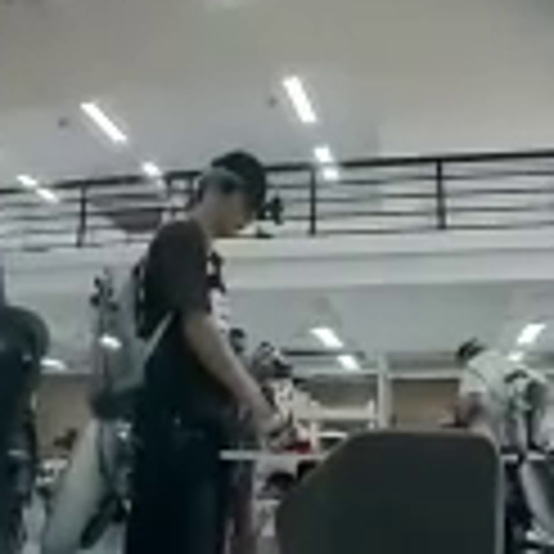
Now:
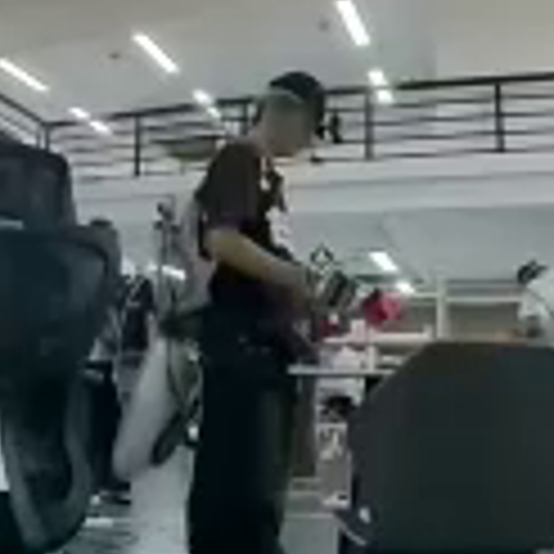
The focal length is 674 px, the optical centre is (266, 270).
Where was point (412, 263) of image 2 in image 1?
[354, 339]
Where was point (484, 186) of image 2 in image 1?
[426, 263]
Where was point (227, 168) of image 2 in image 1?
[169, 245]
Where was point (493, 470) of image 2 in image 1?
[431, 548]
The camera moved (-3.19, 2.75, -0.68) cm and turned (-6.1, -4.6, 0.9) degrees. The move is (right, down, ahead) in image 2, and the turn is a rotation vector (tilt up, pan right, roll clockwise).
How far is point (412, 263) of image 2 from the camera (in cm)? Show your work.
Same point in image 1: (354, 339)
Lens distortion: small
Corrected for the turn = (354, 339) rotated by (6.1, 4.6, -0.9) degrees = (410, 266)
Parallax in y = 266 - 263 = 3 px, too small to triangulate
Depth by eye: about 688.1 cm
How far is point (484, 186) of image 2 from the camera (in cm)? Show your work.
Same point in image 1: (426, 263)
Lens distortion: too large to triangulate
Depth by eye: about 574.7 cm
